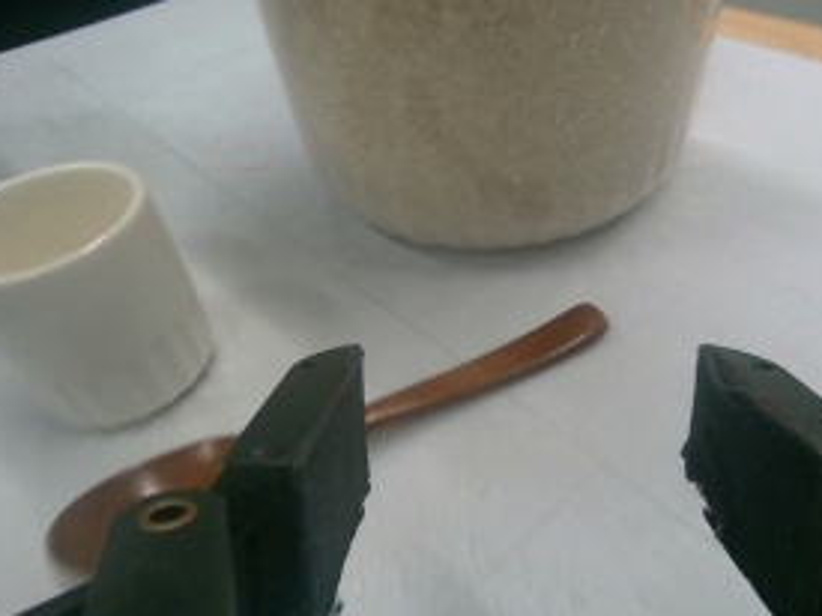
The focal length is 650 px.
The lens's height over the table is 17 centimeters.
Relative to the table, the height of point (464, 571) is 0 centimeters.
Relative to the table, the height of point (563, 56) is 9 centimeters.
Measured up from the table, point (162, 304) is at 4 centimeters.
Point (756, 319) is 0 centimeters above the table.
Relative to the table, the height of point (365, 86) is 8 centimeters.
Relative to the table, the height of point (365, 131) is 6 centimeters.
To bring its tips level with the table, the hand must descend 8 centimeters.
